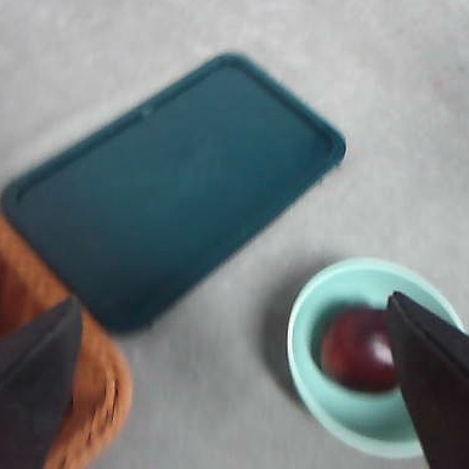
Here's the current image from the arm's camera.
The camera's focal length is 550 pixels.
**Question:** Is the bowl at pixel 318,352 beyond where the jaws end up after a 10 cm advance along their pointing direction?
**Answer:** yep

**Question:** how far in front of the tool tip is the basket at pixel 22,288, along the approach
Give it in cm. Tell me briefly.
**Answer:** Looks like 19.4 cm.

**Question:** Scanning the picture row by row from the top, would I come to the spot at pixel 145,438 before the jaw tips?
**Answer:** Nope.

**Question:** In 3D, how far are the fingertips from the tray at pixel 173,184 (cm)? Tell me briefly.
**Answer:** About 34.2 cm.

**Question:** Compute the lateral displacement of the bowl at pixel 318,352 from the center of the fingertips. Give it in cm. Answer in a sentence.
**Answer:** I'd say 5.8 cm right.

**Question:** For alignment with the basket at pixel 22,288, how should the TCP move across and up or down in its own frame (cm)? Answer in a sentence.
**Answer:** Move 13.4 cm left and 11.5 cm down.

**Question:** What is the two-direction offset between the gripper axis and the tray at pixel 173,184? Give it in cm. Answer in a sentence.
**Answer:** It's 5.4 cm left and 9.5 cm down.

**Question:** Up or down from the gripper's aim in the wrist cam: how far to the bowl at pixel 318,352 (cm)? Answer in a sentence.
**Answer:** Moving 18.5 cm down aligns it.

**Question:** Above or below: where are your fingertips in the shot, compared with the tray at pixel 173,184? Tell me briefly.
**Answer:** In the shot, the fingertips are below the tray at pixel 173,184.

